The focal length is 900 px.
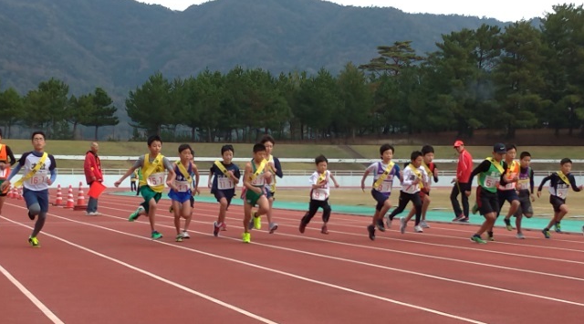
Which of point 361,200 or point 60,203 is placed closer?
point 60,203

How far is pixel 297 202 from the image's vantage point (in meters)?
34.8

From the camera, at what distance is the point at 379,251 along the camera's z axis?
14.1 m

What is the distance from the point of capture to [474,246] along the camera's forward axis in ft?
49.4

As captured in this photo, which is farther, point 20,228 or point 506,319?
point 20,228

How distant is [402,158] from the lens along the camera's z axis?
7745cm

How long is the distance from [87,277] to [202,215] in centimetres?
1431

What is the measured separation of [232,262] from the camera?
12172mm

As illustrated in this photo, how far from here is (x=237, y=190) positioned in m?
48.6

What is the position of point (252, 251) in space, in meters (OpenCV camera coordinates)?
(-0.61, 1.37, 13.82)

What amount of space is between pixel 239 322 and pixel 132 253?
611 cm

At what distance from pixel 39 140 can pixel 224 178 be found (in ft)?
12.5

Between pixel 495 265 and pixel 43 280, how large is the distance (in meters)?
5.96

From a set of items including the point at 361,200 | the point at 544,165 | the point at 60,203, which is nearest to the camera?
the point at 60,203

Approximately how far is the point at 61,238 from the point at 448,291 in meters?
8.61

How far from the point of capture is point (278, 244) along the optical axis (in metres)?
15.3

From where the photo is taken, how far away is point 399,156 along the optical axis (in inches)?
3086

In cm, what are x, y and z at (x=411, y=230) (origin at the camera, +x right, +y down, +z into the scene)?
(252, 145, 1907)

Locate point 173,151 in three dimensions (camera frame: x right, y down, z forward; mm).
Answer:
(-10412, -965, 79301)

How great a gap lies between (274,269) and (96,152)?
13115mm

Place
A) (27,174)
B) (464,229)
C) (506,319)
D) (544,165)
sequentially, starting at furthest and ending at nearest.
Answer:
1. (544,165)
2. (464,229)
3. (27,174)
4. (506,319)

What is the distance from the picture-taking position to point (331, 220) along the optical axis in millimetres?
22690

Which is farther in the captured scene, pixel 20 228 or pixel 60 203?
pixel 60 203
